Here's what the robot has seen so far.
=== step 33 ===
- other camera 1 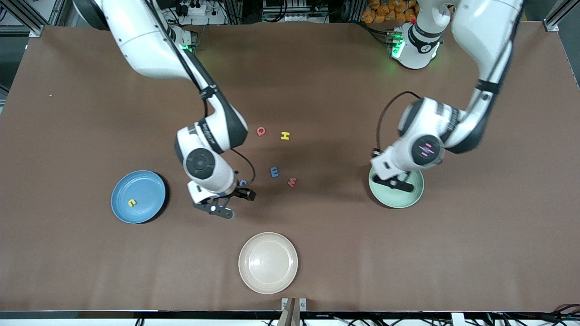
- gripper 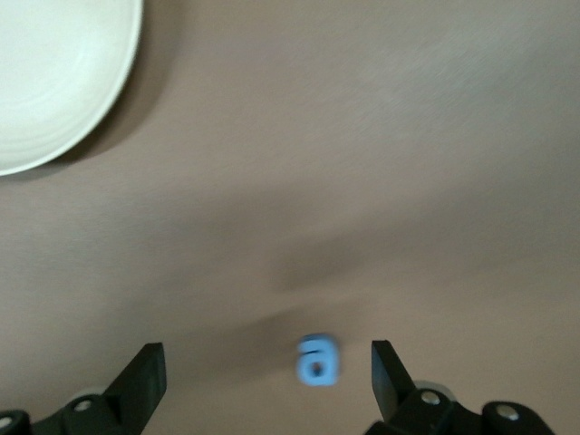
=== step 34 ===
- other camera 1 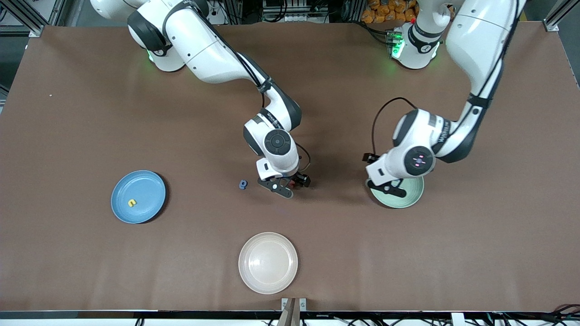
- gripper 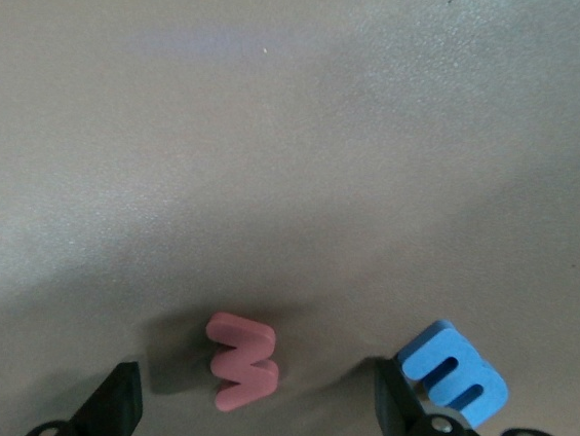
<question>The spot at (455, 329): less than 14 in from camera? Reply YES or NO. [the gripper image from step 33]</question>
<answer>YES.</answer>
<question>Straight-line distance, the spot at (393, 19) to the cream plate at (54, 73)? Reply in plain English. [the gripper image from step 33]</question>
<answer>It comes to 7.8 in.</answer>
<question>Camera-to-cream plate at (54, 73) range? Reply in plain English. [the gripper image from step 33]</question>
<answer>Its depth is about 8.0 in.</answer>
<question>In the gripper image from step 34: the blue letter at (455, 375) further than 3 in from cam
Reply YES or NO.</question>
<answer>YES.</answer>
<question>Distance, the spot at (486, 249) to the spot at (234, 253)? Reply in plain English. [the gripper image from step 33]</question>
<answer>Estimated: 6.3 in.</answer>
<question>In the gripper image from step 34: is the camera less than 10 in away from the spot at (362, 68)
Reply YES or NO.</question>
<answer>YES.</answer>
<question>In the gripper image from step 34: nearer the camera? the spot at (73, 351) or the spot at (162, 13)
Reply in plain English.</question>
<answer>The closer one is the spot at (162, 13).</answer>
